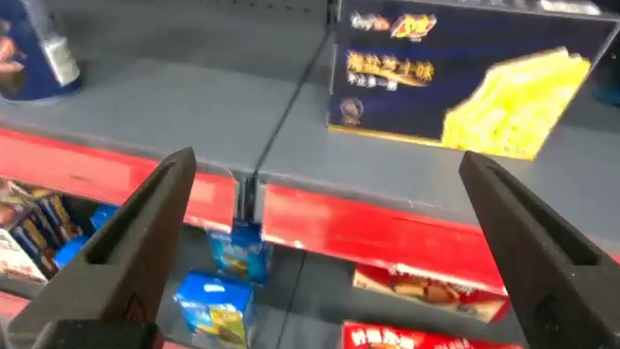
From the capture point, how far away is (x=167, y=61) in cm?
35.5

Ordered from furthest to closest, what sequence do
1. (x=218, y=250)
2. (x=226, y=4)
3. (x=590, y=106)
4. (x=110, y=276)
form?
(x=218, y=250)
(x=226, y=4)
(x=590, y=106)
(x=110, y=276)

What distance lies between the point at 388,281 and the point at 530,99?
434mm

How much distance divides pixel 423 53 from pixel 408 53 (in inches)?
0.40

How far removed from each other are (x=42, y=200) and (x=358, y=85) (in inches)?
21.82

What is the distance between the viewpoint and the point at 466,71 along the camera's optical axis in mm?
251

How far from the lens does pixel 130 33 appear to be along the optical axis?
1.311 feet

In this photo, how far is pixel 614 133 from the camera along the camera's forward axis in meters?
0.32

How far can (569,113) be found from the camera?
1.105 feet

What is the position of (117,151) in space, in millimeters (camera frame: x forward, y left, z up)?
(264, 148, 17)

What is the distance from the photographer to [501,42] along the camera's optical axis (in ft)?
0.78

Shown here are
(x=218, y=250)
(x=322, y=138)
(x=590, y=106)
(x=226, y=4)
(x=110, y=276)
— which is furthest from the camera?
(x=218, y=250)

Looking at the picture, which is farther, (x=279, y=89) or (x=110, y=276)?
(x=279, y=89)

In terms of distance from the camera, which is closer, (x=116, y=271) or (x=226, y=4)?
(x=116, y=271)

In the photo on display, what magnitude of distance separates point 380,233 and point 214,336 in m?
0.39

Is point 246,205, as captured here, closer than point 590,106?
Yes

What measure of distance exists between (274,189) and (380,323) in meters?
0.45

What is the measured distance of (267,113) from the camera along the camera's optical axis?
11.83 inches

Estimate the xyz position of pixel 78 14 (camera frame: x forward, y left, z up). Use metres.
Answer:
(0.432, 0.293, 0.202)

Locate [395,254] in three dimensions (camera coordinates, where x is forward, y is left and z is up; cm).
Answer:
(24.5, -6.0, -5.6)

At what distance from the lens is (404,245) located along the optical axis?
24.2cm

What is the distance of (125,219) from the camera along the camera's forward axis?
86mm

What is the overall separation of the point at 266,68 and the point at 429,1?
182 millimetres
